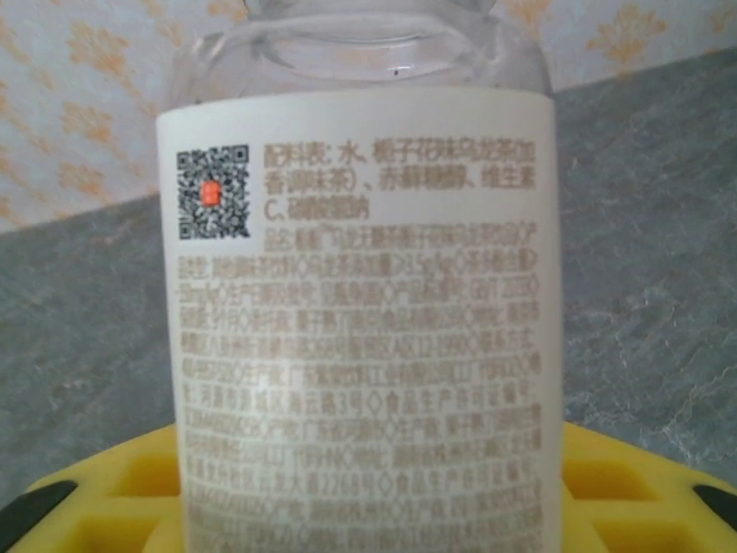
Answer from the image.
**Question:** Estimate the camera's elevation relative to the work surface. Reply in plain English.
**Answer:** The lens's height over the work surface is 31.9 cm.

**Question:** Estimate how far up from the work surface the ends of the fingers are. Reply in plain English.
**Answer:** The tool tip's height over the work surface is 22.8 cm.

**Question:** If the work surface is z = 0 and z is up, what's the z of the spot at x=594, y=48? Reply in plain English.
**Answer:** The spot at x=594, y=48 is 3.1 cm above the work surface.

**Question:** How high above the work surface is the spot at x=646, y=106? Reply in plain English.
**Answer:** Measured up from the work surface, the spot at x=646, y=106 is at 0.0 cm.

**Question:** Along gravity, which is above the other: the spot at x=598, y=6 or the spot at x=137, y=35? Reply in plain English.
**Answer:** The one that's higher is the spot at x=137, y=35.

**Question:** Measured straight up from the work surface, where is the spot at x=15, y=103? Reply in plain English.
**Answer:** The spot at x=15, y=103 is 13.9 cm above the work surface.

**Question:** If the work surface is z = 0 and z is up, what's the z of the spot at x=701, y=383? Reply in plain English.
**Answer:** Relative to the work surface, the height of the spot at x=701, y=383 is 0.0 cm.

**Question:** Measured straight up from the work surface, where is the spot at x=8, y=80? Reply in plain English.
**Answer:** Relative to the work surface, the height of the spot at x=8, y=80 is 16.0 cm.

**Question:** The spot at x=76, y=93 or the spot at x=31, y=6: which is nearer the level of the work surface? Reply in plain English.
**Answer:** Of the spot at x=76, y=93 and the spot at x=31, y=6, the spot at x=76, y=93 is lower.

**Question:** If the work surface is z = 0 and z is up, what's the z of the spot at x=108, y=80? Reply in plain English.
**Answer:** The spot at x=108, y=80 is 13.2 cm above the work surface.

